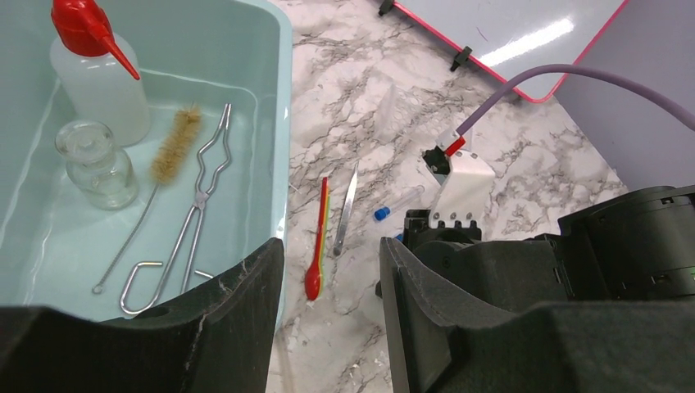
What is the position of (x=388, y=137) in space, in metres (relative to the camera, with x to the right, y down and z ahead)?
(0.053, -0.088, 0.492)

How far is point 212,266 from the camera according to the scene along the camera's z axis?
1.129 ft

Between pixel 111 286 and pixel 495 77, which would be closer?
pixel 111 286

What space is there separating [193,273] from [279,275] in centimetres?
23.8

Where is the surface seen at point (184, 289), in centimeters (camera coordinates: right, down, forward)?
(-15.4, 8.2, 32.7)

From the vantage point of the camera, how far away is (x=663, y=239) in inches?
6.68

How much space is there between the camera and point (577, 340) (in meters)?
0.03

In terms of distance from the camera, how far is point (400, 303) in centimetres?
9.9

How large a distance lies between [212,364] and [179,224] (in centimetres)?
31.4

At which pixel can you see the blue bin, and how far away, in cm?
(279, 98), 27.4 cm

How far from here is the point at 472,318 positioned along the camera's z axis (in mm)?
67

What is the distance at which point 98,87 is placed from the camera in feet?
0.94

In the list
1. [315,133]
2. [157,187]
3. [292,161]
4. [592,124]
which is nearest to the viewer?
[157,187]

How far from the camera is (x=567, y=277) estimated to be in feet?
0.63

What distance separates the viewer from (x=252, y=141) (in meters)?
0.41

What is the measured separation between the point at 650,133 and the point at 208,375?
79.8 cm

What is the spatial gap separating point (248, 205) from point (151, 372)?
0.34m

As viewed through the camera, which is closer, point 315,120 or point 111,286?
point 111,286

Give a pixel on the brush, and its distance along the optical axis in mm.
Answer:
(176, 143), 363 mm
